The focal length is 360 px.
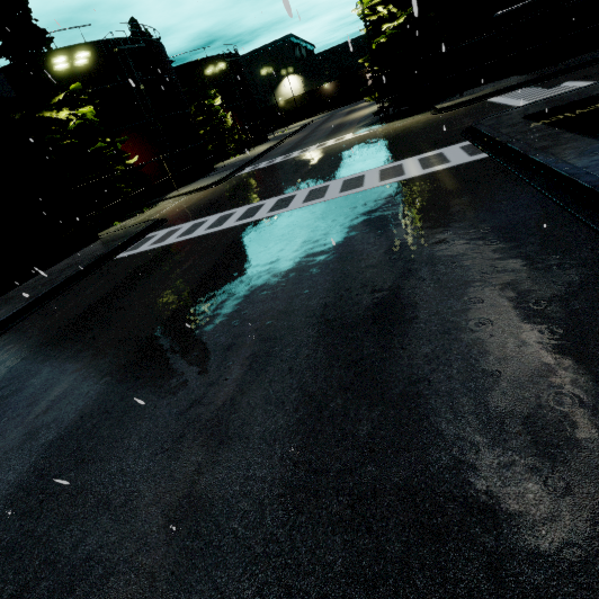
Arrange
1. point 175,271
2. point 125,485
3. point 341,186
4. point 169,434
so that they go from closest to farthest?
point 125,485, point 169,434, point 175,271, point 341,186

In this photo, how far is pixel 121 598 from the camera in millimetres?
3142

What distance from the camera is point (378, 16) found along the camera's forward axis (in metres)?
23.3

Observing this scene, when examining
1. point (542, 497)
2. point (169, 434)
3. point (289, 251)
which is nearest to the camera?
point (542, 497)

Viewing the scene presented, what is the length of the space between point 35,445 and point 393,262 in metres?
6.43

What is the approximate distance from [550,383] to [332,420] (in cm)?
215

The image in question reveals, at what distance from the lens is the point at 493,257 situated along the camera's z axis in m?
5.75

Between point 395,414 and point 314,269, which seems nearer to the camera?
point 395,414

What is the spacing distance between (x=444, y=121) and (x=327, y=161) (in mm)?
6311

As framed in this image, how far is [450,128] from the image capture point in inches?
624

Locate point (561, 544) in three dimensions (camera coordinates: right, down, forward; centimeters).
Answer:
(173, 161, 253)

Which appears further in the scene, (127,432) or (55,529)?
(127,432)

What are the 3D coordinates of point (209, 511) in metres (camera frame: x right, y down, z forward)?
(-0.86, 2.01, 3.56)

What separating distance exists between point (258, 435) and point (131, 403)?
2476 mm

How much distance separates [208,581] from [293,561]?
72cm

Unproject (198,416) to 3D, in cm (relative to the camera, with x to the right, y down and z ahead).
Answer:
(-132, 150, 478)

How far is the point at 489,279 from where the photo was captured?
528 cm

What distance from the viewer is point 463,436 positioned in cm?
338

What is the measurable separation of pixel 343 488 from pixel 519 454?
58.8 inches

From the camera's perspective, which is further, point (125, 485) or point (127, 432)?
point (127, 432)

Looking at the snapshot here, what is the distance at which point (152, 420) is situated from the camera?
501cm

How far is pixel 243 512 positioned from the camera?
3436 mm

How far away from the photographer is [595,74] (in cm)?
1588
